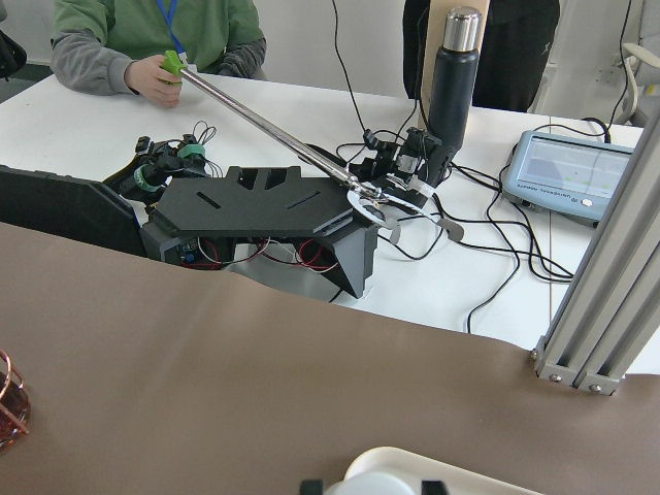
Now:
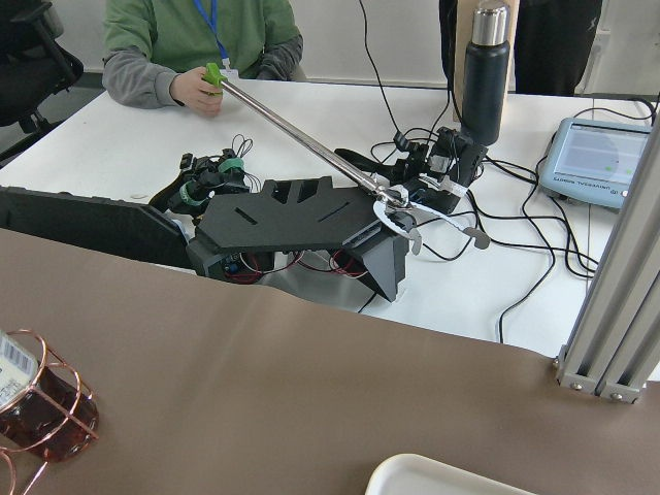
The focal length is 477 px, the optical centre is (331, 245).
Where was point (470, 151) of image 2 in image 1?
[439, 151]
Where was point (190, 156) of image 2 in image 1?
[147, 139]
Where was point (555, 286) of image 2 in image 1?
[520, 287]
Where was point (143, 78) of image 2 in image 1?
[96, 62]
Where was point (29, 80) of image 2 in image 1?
out of view
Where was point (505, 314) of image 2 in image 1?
[473, 313]
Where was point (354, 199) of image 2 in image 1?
[324, 189]
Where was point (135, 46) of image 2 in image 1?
[89, 30]
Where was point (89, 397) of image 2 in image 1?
[20, 386]
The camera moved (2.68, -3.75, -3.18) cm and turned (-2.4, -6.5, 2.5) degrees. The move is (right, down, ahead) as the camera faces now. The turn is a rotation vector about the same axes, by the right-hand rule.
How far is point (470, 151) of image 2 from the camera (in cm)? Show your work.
In image 1: (439, 151)
Lens distortion: small
Without the rotation = (439, 151) rotated by (2.4, 6.5, -2.5) degrees = (494, 121)
Parallax in y = 121 - 151 = -30 px
Pixels from centre = 121 - 245 = -124 px
Depth = (focal length · move down - pixels from centre · move ahead) / parallax = (477 · (-3.75) - (-124) · (-3.18)) / (-30) = (-1788.75 - 394.32) / (-30) = -2183.07 / (-30) = 72.8 cm
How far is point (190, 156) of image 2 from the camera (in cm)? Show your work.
In image 1: (147, 139)
Lens distortion: small
Without the rotation = (147, 139) rotated by (2.4, 6.5, -2.5) degrees = (201, 129)
Parallax in y = 129 - 156 = -27 px
Pixels from centre = 129 - 245 = -116 px
Depth = (focal length · move down - pixels from centre · move ahead) / parallax = (477 · (-3.75) - (-116) · (-3.18)) / (-27) = (-1788.75 - 368.88) / (-27) = -2157.63 / (-27) = 79.9 cm
